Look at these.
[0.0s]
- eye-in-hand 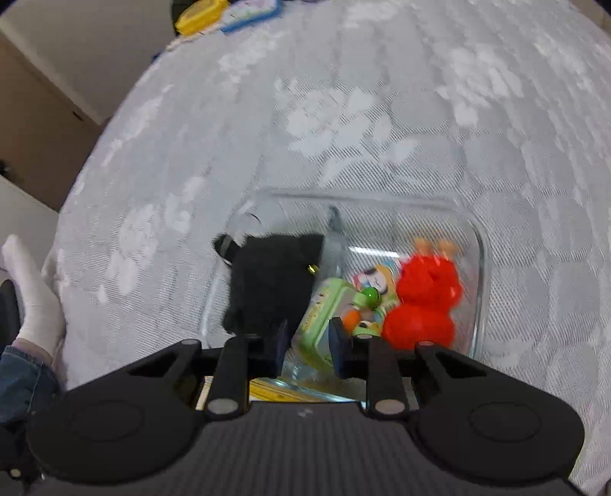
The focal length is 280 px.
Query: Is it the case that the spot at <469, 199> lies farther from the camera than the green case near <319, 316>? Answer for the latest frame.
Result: yes
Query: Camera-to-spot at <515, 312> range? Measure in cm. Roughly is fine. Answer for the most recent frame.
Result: 17 cm
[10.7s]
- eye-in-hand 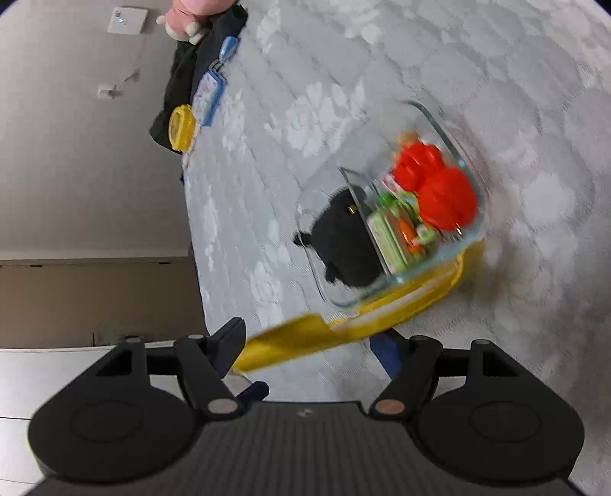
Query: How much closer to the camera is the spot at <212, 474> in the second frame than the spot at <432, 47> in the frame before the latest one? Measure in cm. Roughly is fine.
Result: 26 cm
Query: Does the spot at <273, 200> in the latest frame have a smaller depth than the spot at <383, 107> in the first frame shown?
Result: no
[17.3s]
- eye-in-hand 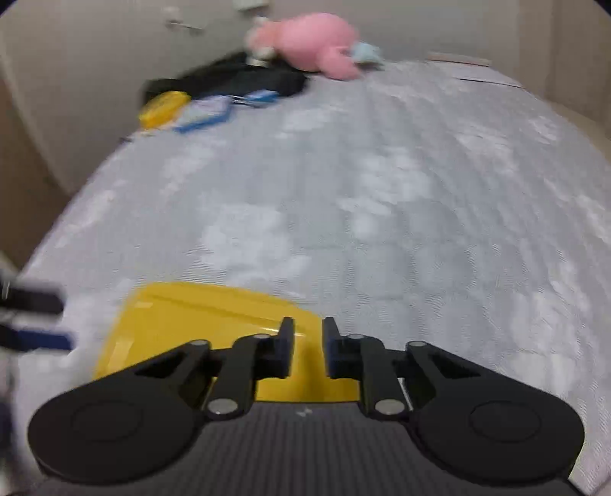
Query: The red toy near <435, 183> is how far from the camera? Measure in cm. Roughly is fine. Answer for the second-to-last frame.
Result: 19 cm
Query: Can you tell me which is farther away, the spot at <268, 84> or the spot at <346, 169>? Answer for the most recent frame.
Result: the spot at <268, 84>
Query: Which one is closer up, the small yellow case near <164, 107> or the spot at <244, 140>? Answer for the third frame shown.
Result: the spot at <244, 140>
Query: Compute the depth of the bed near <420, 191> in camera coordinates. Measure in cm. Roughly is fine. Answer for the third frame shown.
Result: 36 cm
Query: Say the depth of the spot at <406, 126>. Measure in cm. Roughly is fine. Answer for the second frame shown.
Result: 25 cm
